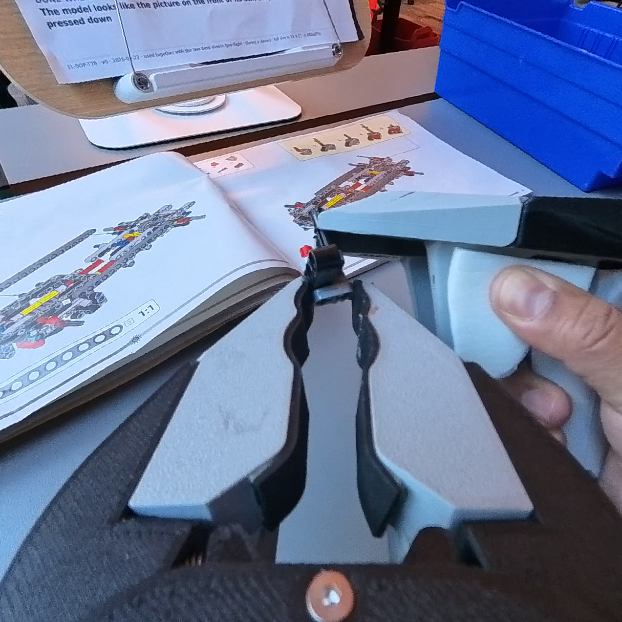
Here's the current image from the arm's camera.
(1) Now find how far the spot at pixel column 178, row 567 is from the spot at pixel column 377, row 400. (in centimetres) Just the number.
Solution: 4.7
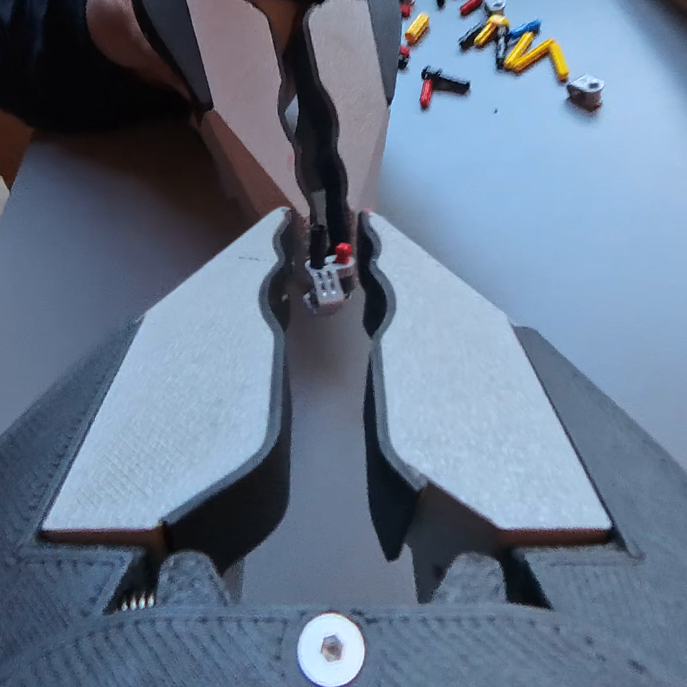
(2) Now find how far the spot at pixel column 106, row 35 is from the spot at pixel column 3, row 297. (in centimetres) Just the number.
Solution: 13.8
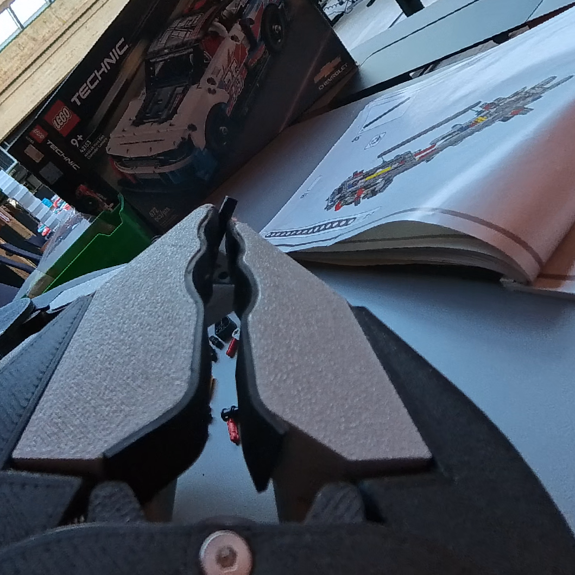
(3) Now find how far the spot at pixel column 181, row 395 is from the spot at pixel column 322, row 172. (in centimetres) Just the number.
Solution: 36.3
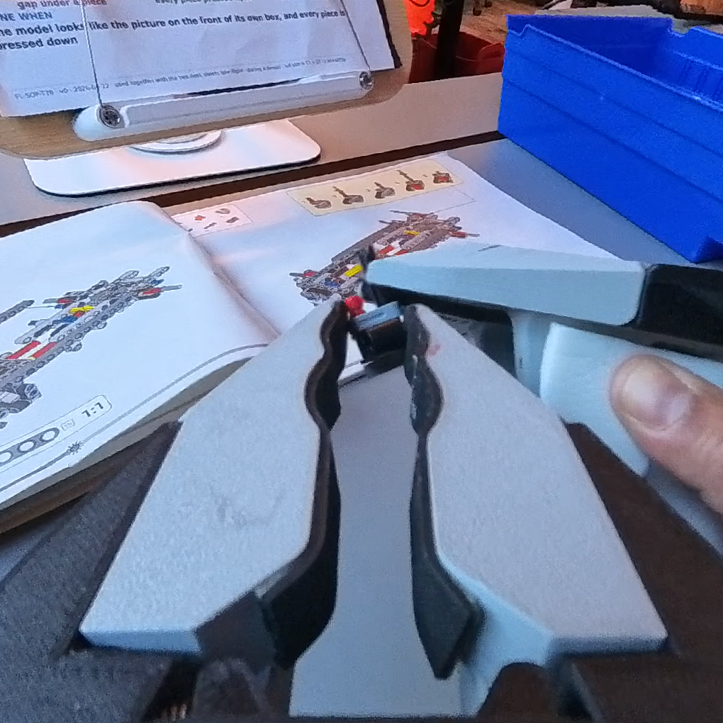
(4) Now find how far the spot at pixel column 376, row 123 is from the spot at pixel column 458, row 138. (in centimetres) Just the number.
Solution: 8.4
